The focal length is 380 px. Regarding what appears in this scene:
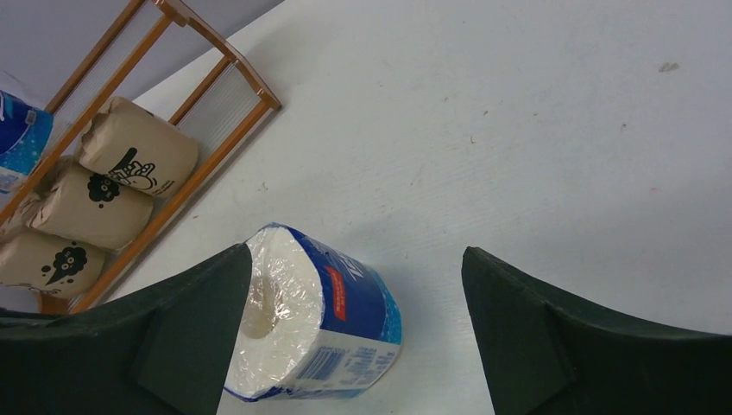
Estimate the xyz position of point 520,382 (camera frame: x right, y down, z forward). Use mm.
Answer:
(40, 45, 95)

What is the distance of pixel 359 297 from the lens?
247 mm

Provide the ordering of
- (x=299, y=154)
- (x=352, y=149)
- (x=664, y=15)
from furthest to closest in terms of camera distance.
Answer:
(x=299, y=154) → (x=352, y=149) → (x=664, y=15)

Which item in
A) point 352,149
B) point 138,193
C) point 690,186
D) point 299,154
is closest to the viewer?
point 690,186

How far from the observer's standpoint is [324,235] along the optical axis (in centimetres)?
38.0

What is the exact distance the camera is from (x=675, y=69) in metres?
0.266

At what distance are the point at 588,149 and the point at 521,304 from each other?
0.234 meters

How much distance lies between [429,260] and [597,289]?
0.120 metres

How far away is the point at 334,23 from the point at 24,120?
392 mm

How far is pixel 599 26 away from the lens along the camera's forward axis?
0.309 m

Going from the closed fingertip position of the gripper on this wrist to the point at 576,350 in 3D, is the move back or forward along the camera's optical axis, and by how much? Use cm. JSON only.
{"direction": "back", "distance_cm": 7.9}

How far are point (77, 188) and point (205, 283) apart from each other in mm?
474

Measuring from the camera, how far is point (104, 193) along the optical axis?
0.484 meters

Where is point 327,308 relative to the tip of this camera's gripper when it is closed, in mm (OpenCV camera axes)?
(-17, 40, 66)

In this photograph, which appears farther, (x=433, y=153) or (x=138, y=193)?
(x=138, y=193)

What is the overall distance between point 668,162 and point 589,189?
0.163 ft

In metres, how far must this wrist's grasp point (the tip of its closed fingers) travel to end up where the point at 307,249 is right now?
0.094

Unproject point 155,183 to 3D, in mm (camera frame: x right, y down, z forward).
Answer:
(-275, -31, 494)

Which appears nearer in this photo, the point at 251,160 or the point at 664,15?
the point at 664,15

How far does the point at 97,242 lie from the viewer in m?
0.506

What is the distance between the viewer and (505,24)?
1.182 feet

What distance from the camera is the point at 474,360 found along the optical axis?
0.265 m

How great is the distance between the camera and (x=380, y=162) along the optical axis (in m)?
0.377

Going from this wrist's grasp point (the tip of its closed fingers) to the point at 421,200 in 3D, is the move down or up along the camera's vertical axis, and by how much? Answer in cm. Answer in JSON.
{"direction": "up", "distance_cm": 2.4}

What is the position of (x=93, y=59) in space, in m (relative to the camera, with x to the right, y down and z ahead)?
(-0.362, -0.198, 0.497)

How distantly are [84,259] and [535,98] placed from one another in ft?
1.989
